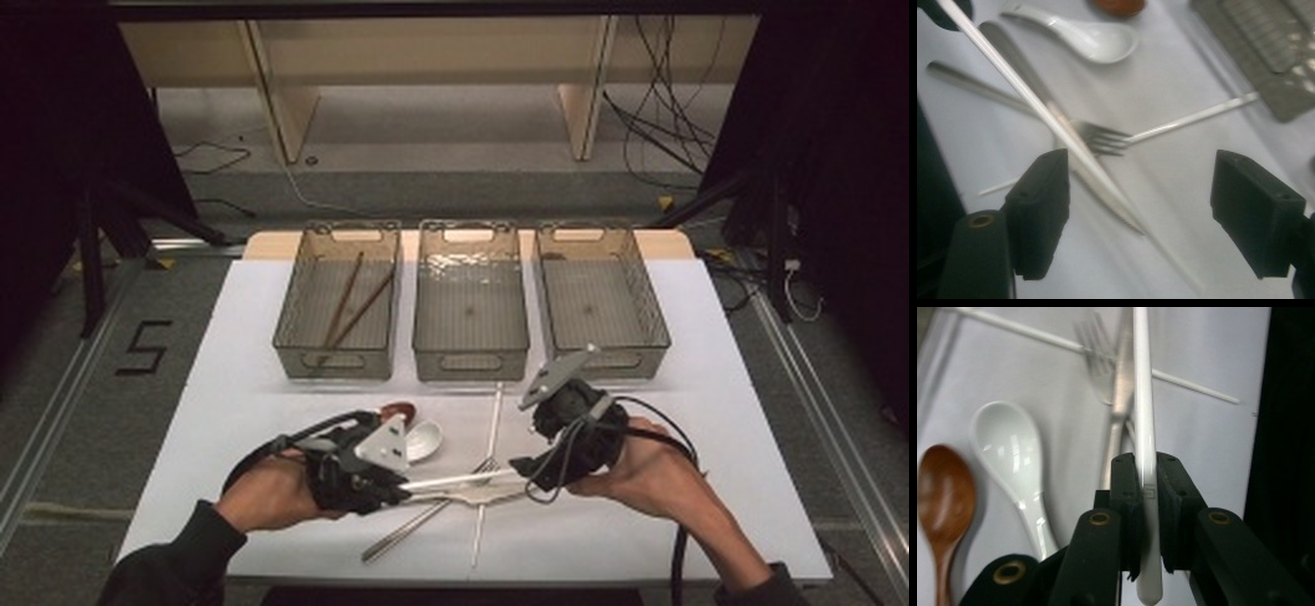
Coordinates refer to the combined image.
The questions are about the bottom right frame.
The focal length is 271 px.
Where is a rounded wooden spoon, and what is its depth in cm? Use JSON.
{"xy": [945, 499], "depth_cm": 17.3}
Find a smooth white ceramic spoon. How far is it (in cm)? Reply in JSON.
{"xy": [1010, 456], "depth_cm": 18.0}
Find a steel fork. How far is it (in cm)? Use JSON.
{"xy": [1102, 358], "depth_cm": 20.2}
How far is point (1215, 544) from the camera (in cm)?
6.0
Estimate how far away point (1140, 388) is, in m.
0.127
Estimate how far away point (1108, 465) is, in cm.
18.7
